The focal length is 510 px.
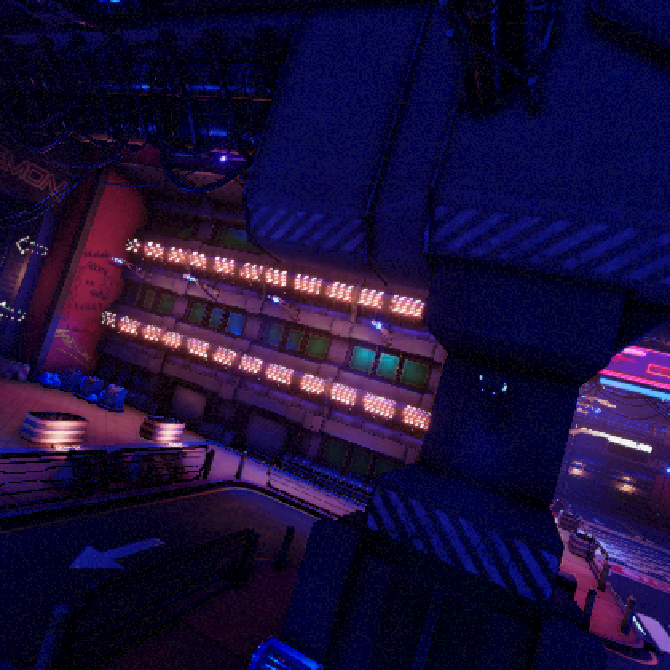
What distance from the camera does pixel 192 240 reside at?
28589 mm

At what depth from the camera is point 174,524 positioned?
45.8 ft

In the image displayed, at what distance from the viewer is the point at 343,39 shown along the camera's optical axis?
35.3ft

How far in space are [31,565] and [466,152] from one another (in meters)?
10.8

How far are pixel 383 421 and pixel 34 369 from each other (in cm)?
1836

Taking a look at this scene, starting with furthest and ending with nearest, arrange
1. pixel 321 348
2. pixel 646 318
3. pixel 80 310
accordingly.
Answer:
pixel 80 310, pixel 321 348, pixel 646 318

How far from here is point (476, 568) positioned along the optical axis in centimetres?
784

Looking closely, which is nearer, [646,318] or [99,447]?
[646,318]

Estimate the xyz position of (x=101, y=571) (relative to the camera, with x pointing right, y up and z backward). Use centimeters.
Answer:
(-480, -481, -1013)

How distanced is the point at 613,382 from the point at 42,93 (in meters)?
43.7

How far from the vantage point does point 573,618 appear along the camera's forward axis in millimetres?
8243

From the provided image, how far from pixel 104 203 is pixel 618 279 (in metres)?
26.9

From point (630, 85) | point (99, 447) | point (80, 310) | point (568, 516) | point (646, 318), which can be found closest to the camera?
point (630, 85)

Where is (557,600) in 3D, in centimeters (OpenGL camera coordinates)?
(351, -426, -888)

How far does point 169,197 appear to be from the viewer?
1162 inches

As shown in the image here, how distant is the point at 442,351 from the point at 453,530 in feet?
51.4

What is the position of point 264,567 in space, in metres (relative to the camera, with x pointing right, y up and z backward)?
(-1.82, -5.70, -12.72)

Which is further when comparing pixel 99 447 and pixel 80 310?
pixel 80 310

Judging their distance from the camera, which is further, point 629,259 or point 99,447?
point 99,447

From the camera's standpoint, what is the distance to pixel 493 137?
7.91 metres

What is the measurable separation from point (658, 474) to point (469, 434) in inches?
2493

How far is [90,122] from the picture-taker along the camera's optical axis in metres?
16.1

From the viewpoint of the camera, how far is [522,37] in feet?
22.8
